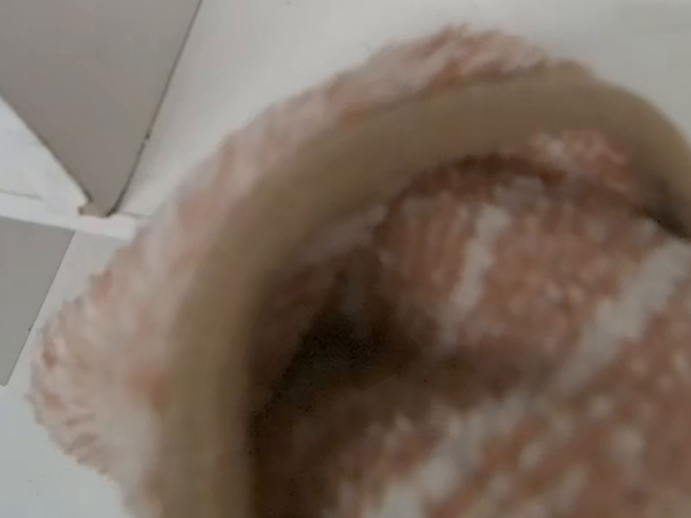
Between the spot at 626,16 and the spot at 15,435, which is nearer the lens? Answer in a sentence. Answer: Depth-wise, of the spot at 15,435 and the spot at 626,16, the nearer is the spot at 626,16.
The spot at 66,40 is how far from the camera, in centimeters? Answer in a sentence. Answer: The spot at 66,40 sits 9.7 centimeters from the camera.
I'd like to know how much farther the spot at 251,14 is than the spot at 18,106 from where the camera is. [centimeters] Answer in a sentence. Answer: The depth gap between the spot at 18,106 and the farther spot at 251,14 is 4.0 centimeters.
what depth is the spot at 105,179 at
[centimeters] Answer in a sentence. Answer: Relative to the camera, the spot at 105,179 sits at a depth of 11.2 centimeters.
How far does the camera sit from the spot at 18,67, in centimeters? Answer in a sentence. Answer: The spot at 18,67 appears at a camera distance of 8.8 centimeters.
